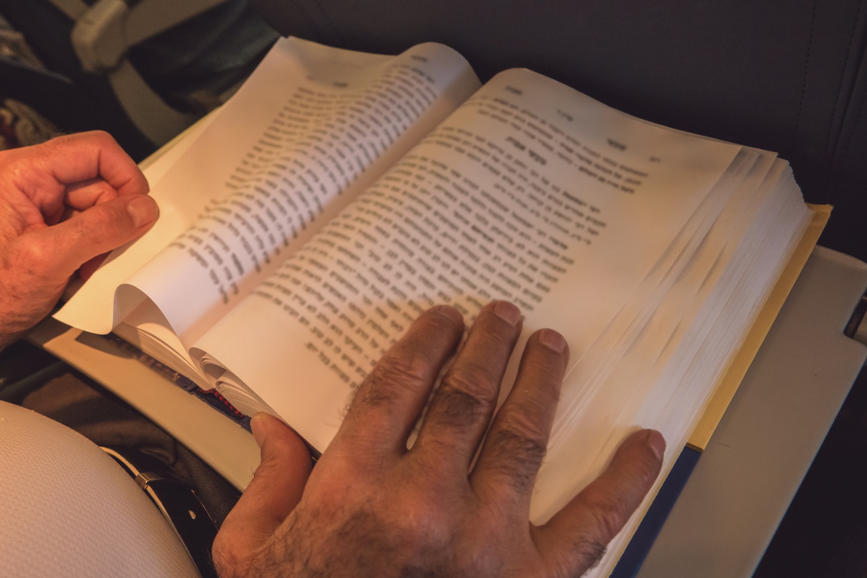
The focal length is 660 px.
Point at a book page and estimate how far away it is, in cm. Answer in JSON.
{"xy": [472, 240], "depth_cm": 28.5}
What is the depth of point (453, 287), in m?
0.28
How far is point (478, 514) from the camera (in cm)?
23.1
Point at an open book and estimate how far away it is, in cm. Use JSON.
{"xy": [447, 229], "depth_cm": 28.8}
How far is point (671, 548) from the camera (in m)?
0.25
